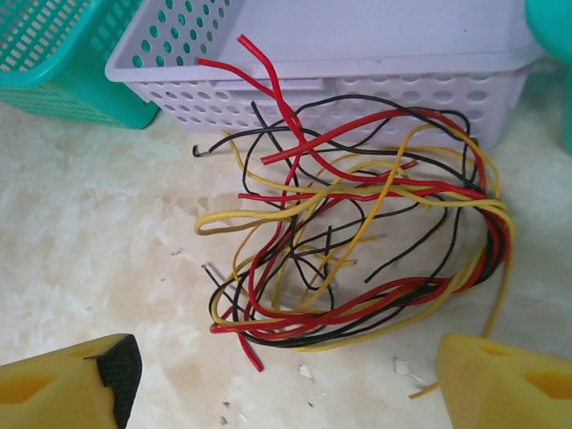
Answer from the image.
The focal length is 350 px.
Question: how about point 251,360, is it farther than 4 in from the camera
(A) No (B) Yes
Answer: B

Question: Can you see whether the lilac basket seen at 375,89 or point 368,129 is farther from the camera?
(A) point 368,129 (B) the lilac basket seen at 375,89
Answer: A

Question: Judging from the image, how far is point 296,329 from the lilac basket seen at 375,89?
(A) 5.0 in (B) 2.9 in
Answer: A

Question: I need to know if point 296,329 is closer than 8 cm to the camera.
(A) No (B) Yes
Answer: A

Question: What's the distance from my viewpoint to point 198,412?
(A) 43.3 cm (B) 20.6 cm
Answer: B

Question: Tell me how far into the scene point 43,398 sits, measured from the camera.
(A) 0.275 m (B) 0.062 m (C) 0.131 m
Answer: B

